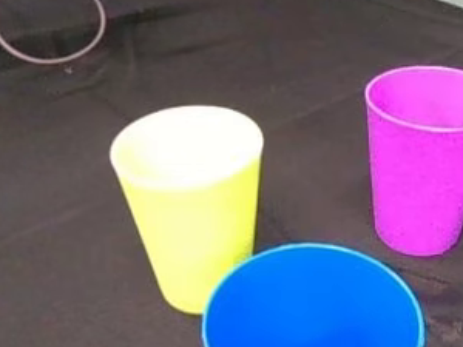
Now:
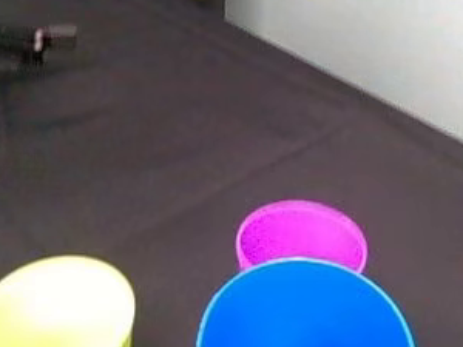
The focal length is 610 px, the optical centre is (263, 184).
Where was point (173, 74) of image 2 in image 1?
[292, 10]
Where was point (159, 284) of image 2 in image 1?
[282, 174]
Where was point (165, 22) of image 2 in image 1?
out of view
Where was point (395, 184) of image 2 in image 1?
out of view
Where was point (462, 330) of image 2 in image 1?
out of view
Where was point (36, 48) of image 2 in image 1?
out of view
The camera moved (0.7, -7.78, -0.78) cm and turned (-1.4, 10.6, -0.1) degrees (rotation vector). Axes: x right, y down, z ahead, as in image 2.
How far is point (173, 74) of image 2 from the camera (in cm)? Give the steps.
In image 1: (292, 10)
Lens distortion: small
With the camera's turn undone = (292, 10) rotated by (1.4, -10.6, 0.1) degrees = (179, -8)
Parallax in y = -8 − 74 = -82 px
Pixels from centre = -8 − 184 = -192 px
Depth = (focal length × move down − pixels from centre × move ahead) / parallax = (610 × (-7.78) − (-192) × (-0.78)) / (-82) = (-4745.8 − 149.76) / (-82) = -4895.56 / (-82) = 59.7 cm
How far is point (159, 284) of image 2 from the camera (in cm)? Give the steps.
In image 1: (282, 174)
Lens distortion: small
With the camera's turn undone = (282, 174) rotated by (1.4, -10.6, 0.1) degrees = (168, 159)
Parallax in y = 159 − 284 = -125 px
Pixels from centre = 159 − 184 = -25 px
Depth = (focal length × move down − pixels from centre × move ahead) / parallax = (610 × (-7.78) − (-25) × (-0.78)) / (-125) = (-4745.8 − 19.5) / (-125) = -4765.3 / (-125) = 38.1 cm
